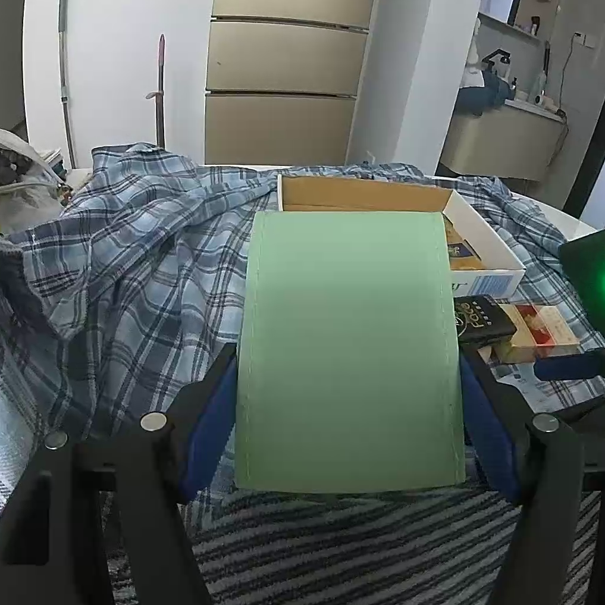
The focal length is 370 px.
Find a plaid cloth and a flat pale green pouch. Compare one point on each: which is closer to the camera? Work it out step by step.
Plaid cloth: pixel (124, 269), depth ≈ 27.3 cm
Flat pale green pouch: pixel (350, 352), depth ≈ 11.0 cm
Comparison: 11.0 < 27.3
Answer: flat pale green pouch
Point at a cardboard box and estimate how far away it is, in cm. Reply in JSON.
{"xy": [481, 233], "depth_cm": 42.8}
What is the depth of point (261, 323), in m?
0.11
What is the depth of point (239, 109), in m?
1.11
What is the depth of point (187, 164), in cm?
48.2
